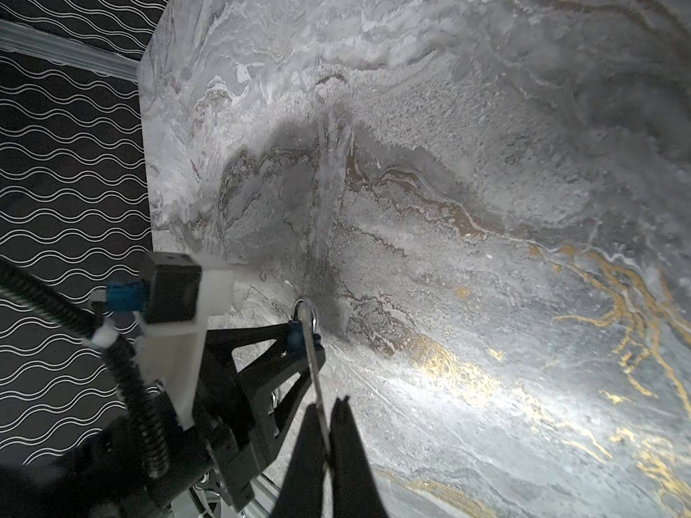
- What's the camera's distance to the spot at (657, 346)?
A. 9.5 centimetres
B. 14.5 centimetres
C. 22.0 centimetres
D. 33.5 centimetres
- B
- Which of the two, the padlock @ (294, 333) or the spot at (575, 222), is further from the camera?
A. the padlock @ (294, 333)
B. the spot at (575, 222)
- A
- Between the spot at (426, 120) and the spot at (42, 277), which is nearer the lens?
A. the spot at (426, 120)
B. the spot at (42, 277)
- A
- Is the spot at (84, 237) in excess of 30 centimetres from the lens?
A. No
B. Yes
- B
- Find the distance between the spot at (625, 28) and the camera.
A. 14.0 centimetres
B. 19.7 centimetres
- A
- What distance separates the spot at (50, 435) from the camera?
A. 109.9 centimetres
B. 58.4 centimetres
- B
- how far away is the padlock @ (294, 333) from the spot at (50, 435)
A. 69.9 centimetres
B. 117.0 centimetres
- A
